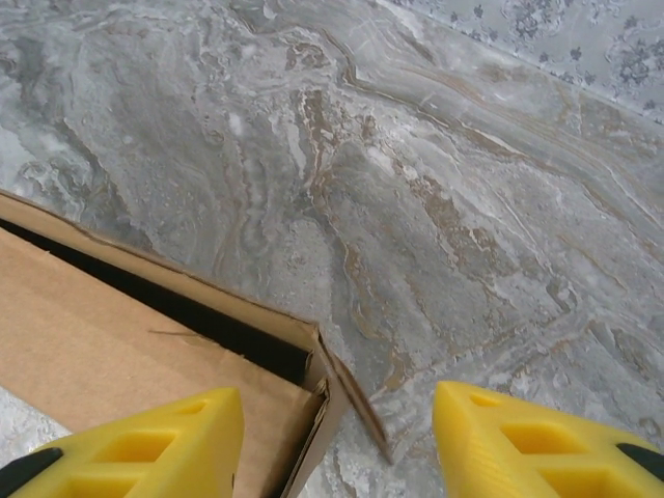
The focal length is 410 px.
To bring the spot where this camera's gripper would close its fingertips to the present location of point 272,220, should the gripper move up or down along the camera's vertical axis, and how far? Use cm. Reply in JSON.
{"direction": "up", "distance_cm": 6.2}

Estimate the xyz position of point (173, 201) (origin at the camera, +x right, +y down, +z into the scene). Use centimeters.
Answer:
(-15.2, -4.5, 38.4)

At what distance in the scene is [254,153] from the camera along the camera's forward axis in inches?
15.90

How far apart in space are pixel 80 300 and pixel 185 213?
0.776ft

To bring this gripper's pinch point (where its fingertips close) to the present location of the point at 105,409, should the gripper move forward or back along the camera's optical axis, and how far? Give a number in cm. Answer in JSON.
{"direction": "forward", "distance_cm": 4.4}

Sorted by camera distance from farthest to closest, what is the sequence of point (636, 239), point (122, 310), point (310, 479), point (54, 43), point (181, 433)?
point (54, 43), point (636, 239), point (310, 479), point (122, 310), point (181, 433)

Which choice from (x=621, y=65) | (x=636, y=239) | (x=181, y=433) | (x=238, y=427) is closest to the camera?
(x=181, y=433)

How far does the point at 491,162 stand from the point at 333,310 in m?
0.207

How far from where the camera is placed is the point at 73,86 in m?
0.460

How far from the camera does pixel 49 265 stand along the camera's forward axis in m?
0.158

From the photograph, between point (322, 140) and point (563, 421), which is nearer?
point (563, 421)

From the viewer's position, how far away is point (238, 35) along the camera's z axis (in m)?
0.482

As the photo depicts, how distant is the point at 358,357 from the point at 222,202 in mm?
190

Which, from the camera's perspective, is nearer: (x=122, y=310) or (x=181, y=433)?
(x=181, y=433)

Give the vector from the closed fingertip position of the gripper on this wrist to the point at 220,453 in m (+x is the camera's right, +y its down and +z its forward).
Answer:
(-0.023, 0.005, -0.014)

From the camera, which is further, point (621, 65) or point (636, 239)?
point (621, 65)

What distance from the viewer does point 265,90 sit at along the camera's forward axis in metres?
0.440

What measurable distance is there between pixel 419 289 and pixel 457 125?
181 mm

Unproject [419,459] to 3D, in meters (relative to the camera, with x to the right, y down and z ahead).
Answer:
(0.060, 0.146, 0.281)

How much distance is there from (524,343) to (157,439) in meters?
0.300

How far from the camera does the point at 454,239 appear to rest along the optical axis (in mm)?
351

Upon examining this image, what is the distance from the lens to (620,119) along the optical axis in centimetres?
39.8

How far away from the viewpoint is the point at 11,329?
15.0 cm

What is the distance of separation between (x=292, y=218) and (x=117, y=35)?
13.80 inches

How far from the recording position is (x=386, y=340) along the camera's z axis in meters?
0.317

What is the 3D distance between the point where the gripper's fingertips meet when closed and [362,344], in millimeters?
228

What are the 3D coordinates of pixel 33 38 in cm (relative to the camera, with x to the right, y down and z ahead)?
(-37.3, -26.2, 49.9)
